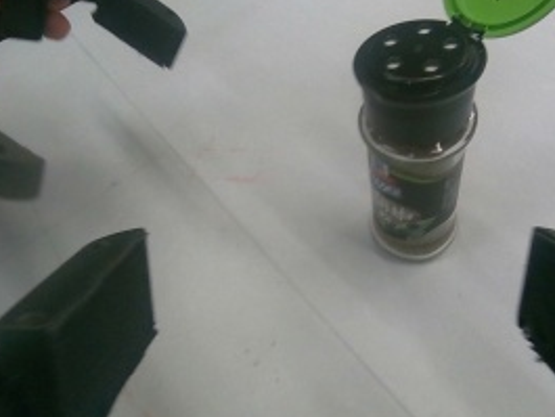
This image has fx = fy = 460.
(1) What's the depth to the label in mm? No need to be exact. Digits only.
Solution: 186
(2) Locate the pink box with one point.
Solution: Not in frame
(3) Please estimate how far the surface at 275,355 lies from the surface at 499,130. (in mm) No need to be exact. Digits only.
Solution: 173
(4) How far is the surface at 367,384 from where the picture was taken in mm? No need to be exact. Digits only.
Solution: 189
